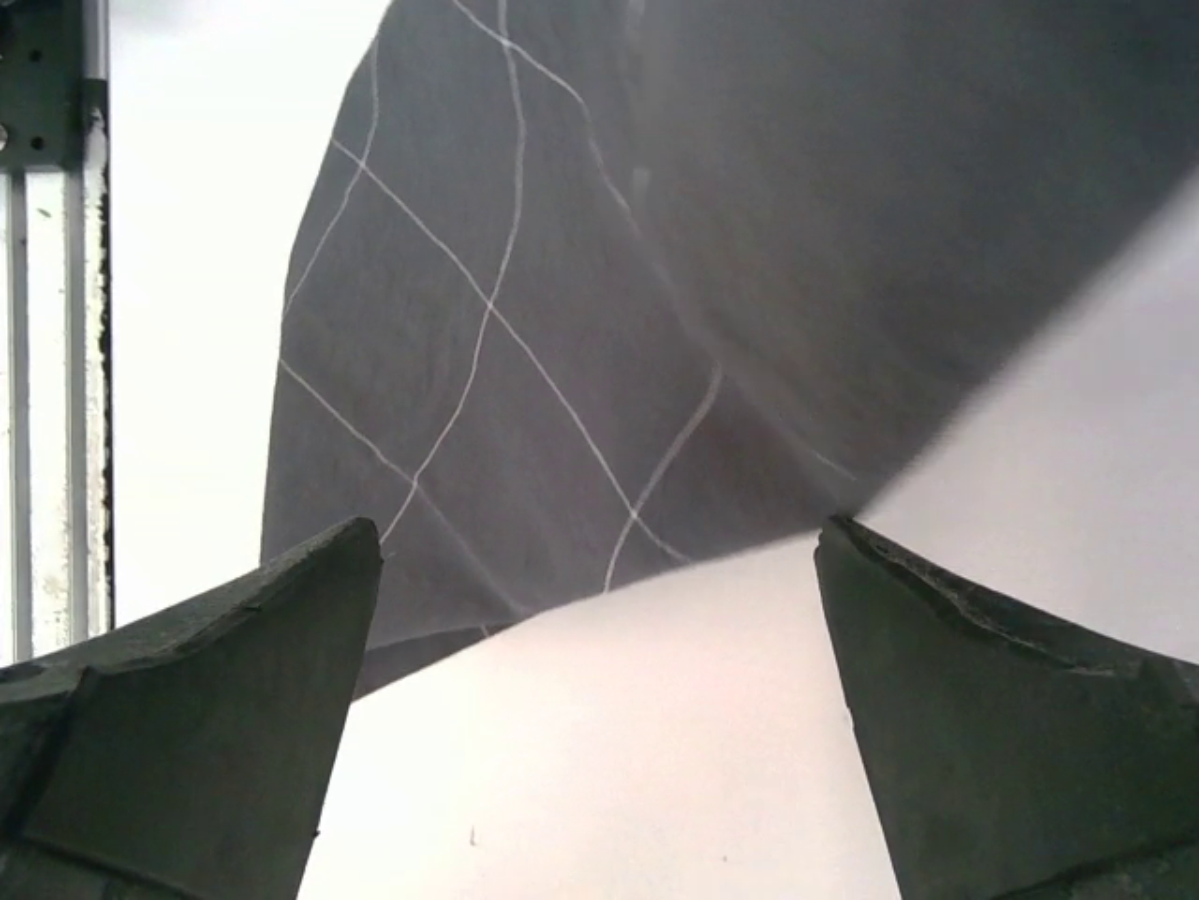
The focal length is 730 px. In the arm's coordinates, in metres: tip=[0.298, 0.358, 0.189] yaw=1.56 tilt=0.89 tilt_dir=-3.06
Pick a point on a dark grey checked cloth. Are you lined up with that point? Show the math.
Dark grey checked cloth: pixel (656, 272)
Spot straight below the gripper: (641, 486)
Error right in the picture ≈ 0.007 m
Error up in the picture ≈ 0.088 m
Picture right, in the arm's axes = (cos(yaw), sin(yaw)) = (cos(1.56), sin(1.56)) = (0.011, 1.000)
Picture up, in the arm's axes = (-sin(yaw), cos(yaw)) = (-1.000, 0.011)
Move = error right × picture right + error up × picture up = 0.007 × (0.011, 1.000) + 0.088 × (-1.000, 0.011) = (-0.088, 0.008) m
New position = tip + move = (0.298, 0.358) + (-0.088, 0.008) = (0.210, 0.366) m
Distance to move = √((-0.088)² + 0.008²) = 0.088 m
Lined up (within 0.02 m)? 0.088 ≥ 0.02, so no
